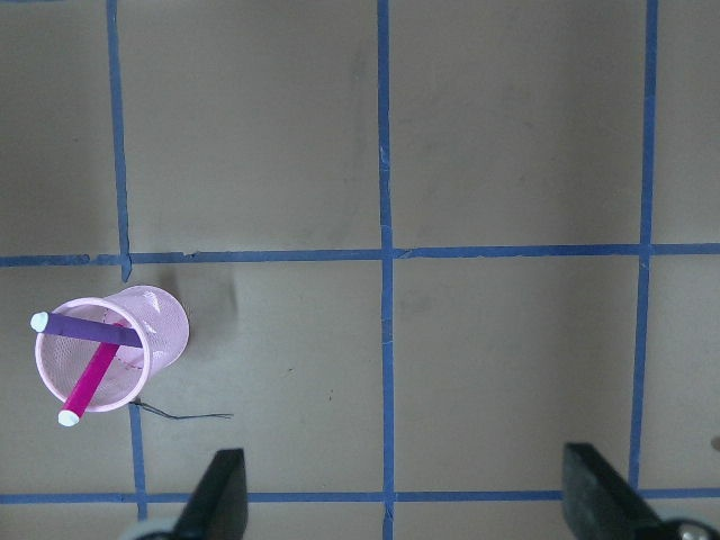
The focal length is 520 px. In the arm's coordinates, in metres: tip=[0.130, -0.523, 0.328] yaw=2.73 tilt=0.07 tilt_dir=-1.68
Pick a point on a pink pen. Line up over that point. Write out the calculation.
Pink pen: pixel (79, 399)
Going straight down, the gripper lands at: (383, 313)
Offset right in the image ≈ -0.230 m
Offset up in the image ≈ -0.045 m
Image right, in the arm's axes = (cos(yaw), sin(yaw)) = (cos(2.73), sin(2.73)) = (-0.916, 0.400)
Image up, in the arm's axes = (-sin(yaw), cos(yaw)) = (-0.400, -0.916)
Move = offset right × image right + offset up × image up = -0.230 × (-0.916, 0.400) + (-0.045) × (-0.400, -0.916) = (0.229, -0.051) m
New position = tip + move = (0.130, -0.523) + (0.229, -0.051) = (0.359, -0.574) m
Distance to move = √(0.229² + (-0.051)²) = 0.235 m
Lined up before the move (within 0.02 m)? 0.235 ≥ 0.02, so no
